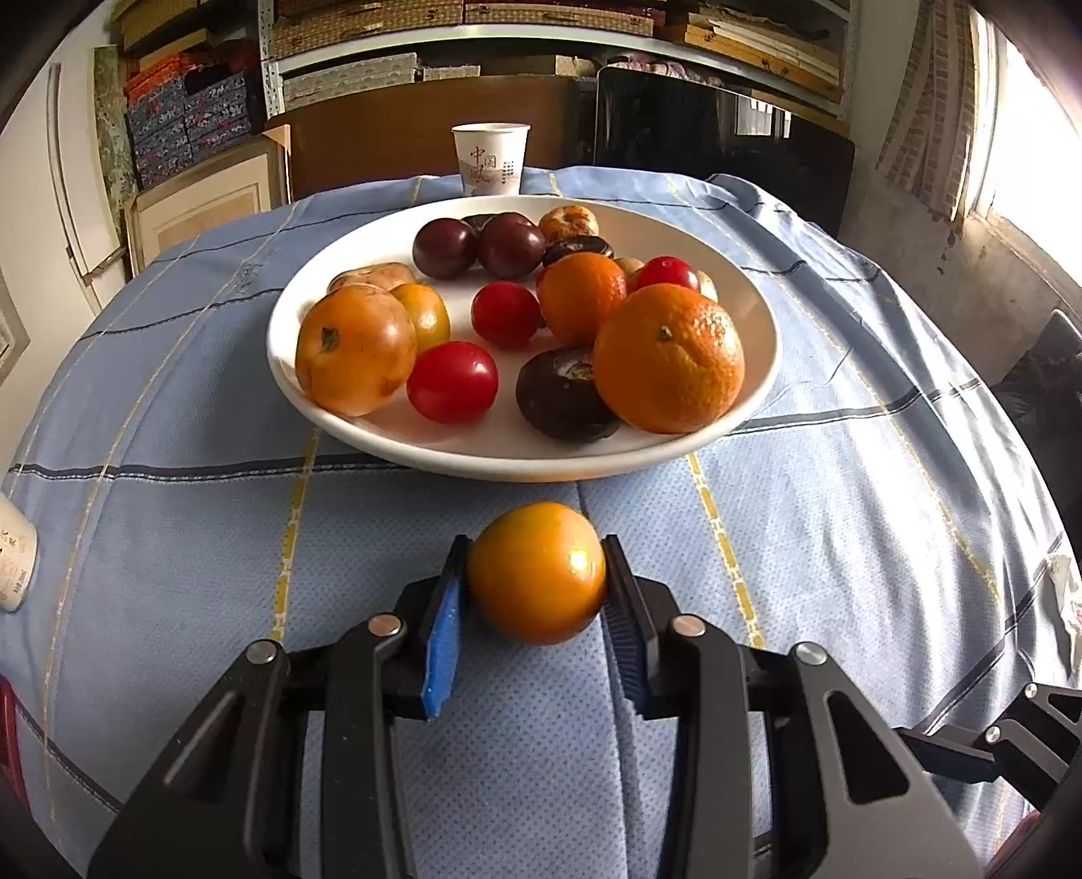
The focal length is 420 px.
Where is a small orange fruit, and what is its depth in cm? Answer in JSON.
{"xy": [537, 572], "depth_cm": 9.6}
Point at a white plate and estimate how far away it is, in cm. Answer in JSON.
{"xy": [755, 317], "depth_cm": 18.5}
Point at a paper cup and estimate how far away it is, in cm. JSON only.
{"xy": [489, 158], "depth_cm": 31.1}
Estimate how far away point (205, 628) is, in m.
0.106
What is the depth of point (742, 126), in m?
1.712
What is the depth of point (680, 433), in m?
0.123
